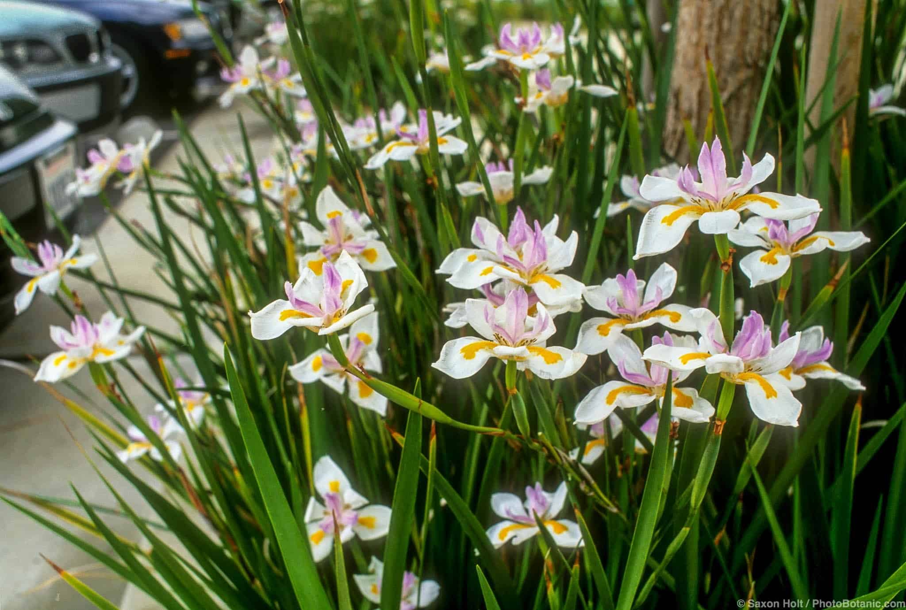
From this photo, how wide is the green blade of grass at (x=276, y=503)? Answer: 0.017 m.
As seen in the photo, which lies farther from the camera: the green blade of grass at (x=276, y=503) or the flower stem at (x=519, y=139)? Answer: The flower stem.
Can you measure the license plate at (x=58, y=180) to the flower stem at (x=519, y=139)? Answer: 1.121 m.
